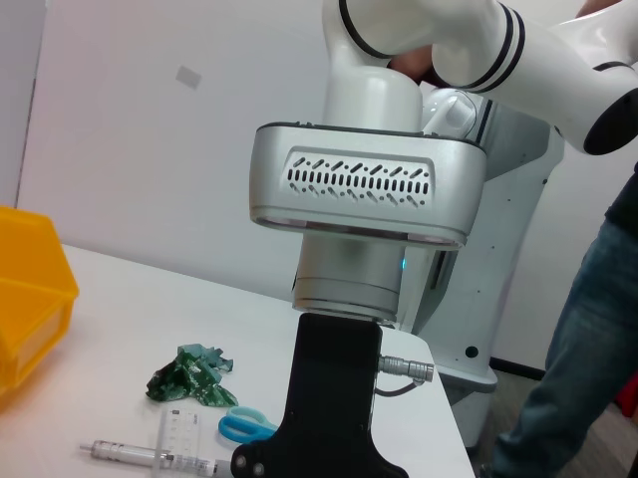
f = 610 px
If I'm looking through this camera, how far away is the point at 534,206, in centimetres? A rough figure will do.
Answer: 202 cm.
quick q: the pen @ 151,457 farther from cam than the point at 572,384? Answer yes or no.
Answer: No.
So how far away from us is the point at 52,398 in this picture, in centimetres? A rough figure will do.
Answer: 48 cm.
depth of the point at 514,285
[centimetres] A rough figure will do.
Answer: 305 cm.
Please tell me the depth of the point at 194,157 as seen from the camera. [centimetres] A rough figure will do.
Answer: 84 cm.
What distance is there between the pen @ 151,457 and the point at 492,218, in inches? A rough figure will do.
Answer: 70 in.
